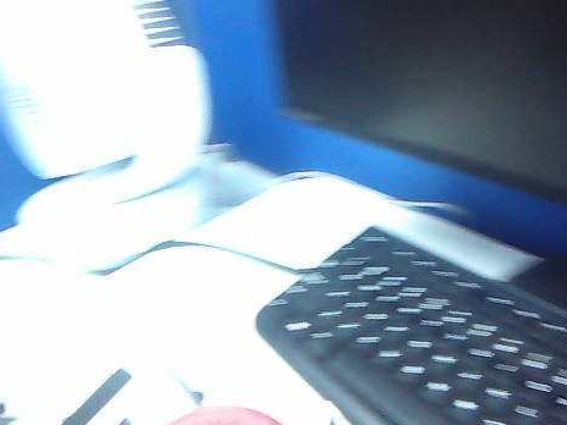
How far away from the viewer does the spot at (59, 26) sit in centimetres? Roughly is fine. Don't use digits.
Fifty-one centimetres.
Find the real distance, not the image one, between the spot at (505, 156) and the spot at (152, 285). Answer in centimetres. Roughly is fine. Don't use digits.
Thirty-two centimetres.
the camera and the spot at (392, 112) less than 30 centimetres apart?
Nope.
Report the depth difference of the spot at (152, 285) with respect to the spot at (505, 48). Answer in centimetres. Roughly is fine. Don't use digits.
Twenty centimetres.
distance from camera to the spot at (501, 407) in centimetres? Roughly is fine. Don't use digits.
Thirty-three centimetres.
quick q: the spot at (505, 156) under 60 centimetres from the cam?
Yep.
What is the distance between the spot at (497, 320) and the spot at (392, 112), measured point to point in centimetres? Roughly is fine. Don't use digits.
Sixteen centimetres.
